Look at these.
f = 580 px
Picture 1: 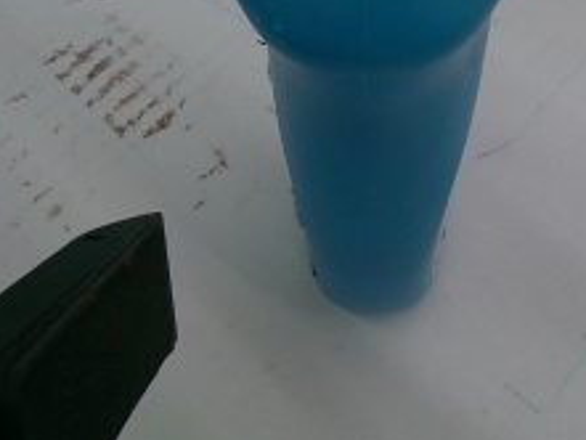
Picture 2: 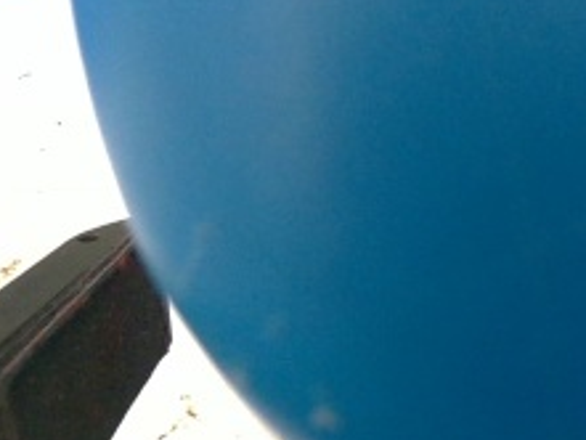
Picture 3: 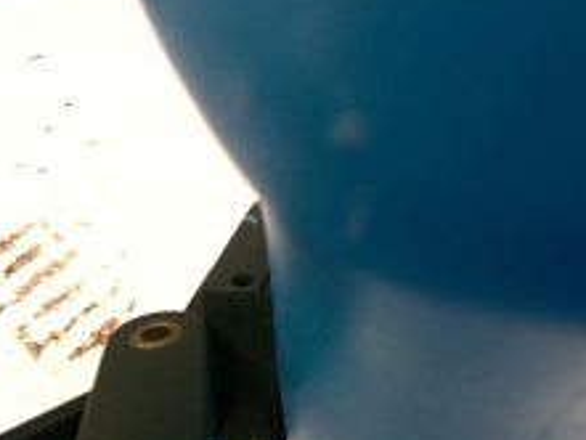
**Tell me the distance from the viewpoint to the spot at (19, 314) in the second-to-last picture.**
About 7.5 cm

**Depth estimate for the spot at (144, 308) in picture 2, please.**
About 9.3 cm

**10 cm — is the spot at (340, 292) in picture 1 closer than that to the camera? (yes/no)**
No

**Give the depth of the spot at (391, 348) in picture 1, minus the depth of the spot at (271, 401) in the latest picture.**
12.2 cm

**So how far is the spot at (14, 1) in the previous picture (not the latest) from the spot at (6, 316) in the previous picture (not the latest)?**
About 33.7 cm

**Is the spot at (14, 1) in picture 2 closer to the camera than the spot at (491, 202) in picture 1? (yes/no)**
No

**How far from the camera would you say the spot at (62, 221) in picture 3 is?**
About 22.5 cm

